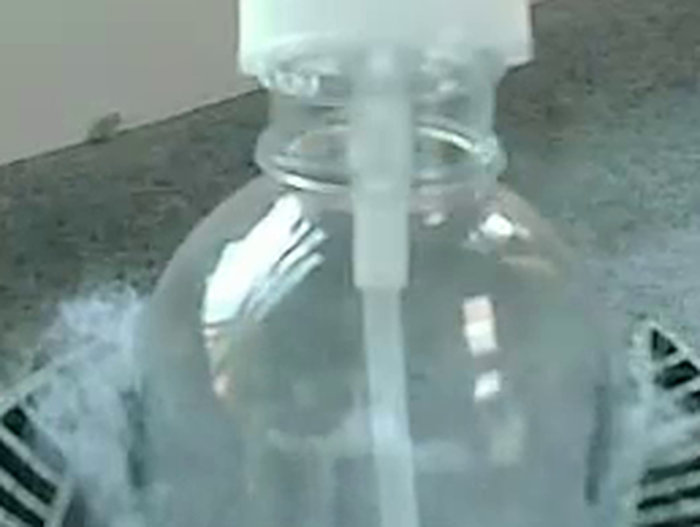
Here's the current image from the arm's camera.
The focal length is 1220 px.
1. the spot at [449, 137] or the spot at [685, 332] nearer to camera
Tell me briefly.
Going with the spot at [449, 137].
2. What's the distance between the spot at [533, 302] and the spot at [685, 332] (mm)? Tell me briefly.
Straight line: 297mm.
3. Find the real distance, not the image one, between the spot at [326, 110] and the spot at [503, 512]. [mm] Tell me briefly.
That's roughly 36mm.
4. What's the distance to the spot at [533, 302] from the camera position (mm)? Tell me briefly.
I'd estimate 105mm.
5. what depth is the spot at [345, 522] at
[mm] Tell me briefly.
Estimated at 103mm.
